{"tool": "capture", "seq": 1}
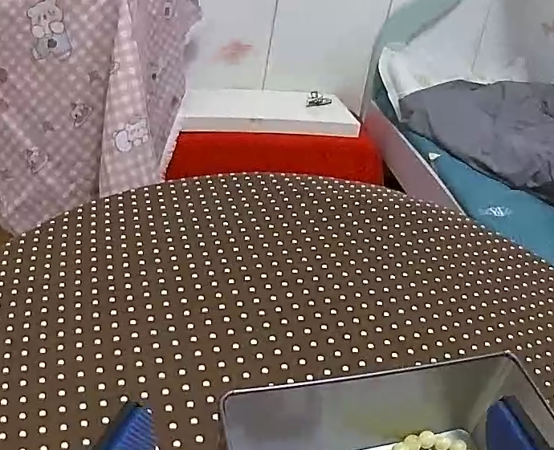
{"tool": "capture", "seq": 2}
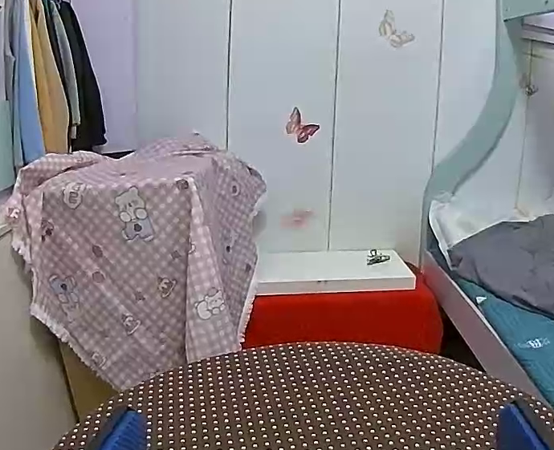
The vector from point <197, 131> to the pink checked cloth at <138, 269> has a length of seventy-nine centimetres.
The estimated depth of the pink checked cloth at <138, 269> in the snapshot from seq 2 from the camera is one hundred seventeen centimetres.
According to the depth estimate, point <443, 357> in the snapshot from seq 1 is thirty centimetres from the camera.
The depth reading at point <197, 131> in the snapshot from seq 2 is one hundred eighty-one centimetres.
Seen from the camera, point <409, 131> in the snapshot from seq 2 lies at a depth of one hundred eighty-three centimetres.
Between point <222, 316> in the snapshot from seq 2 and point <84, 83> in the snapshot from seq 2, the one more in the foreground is point <222, 316> in the snapshot from seq 2.
